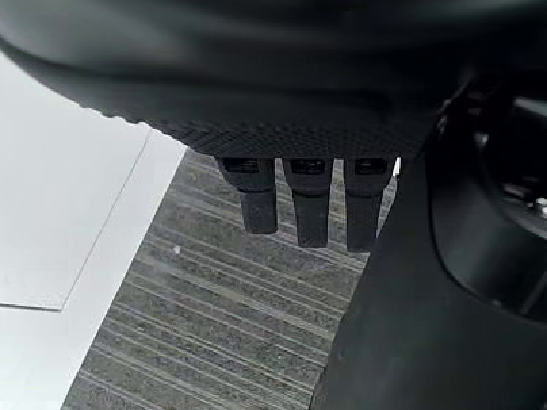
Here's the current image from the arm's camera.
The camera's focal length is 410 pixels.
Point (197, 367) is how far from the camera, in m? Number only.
0.612
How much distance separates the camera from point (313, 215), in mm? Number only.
145
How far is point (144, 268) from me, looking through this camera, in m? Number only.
0.682
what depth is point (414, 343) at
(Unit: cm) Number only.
6.7
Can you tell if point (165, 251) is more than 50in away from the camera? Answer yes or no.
no
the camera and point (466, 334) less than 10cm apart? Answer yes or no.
yes
